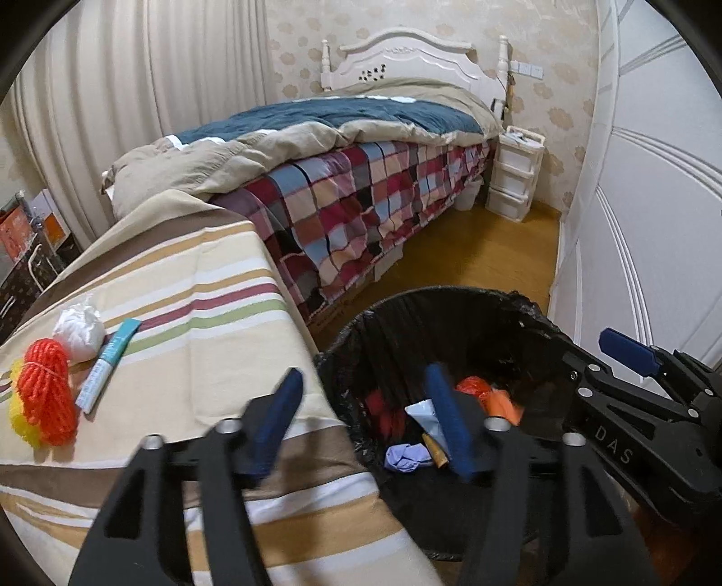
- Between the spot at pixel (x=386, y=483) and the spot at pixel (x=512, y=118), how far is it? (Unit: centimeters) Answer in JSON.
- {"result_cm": 211.0}
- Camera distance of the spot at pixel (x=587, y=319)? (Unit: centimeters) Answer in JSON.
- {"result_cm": 49.8}
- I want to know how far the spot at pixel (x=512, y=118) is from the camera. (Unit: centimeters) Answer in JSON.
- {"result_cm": 138.2}
